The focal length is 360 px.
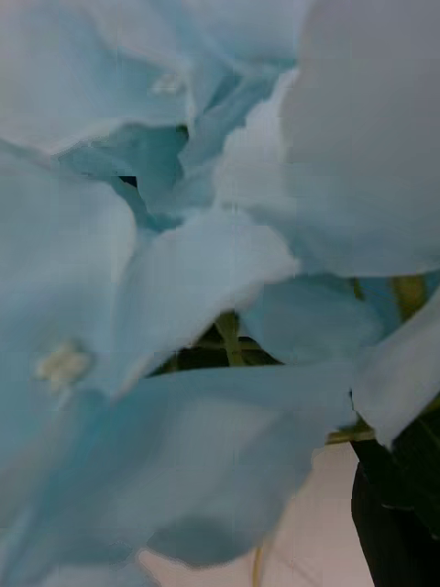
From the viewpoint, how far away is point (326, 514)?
152mm

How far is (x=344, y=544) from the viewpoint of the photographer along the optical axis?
0.519ft

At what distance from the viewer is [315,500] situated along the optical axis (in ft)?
0.491

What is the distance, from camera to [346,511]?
147mm

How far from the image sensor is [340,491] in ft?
0.470

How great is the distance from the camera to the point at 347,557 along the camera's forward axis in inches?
6.37

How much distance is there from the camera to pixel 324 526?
0.511 ft

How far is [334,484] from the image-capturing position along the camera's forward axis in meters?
0.143
